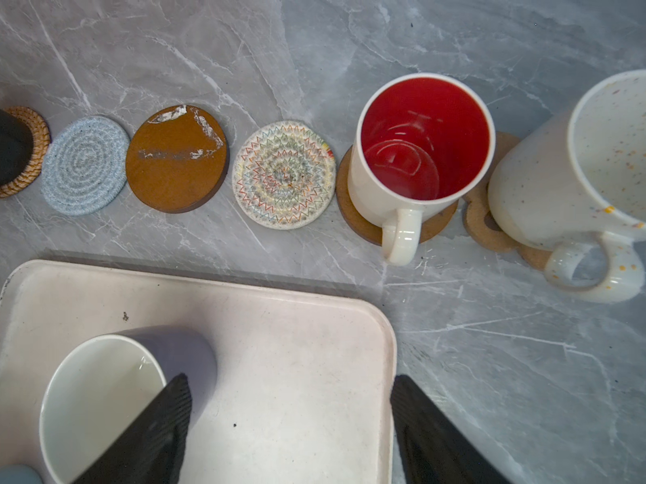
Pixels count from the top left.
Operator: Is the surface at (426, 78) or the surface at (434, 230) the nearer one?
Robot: The surface at (426, 78)
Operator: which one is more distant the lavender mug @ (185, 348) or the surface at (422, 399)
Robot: The lavender mug @ (185, 348)
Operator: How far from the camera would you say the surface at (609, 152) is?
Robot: 22.5 cm
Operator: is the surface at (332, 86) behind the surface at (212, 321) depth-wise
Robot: Yes
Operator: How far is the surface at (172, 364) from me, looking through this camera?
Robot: 17.1 cm
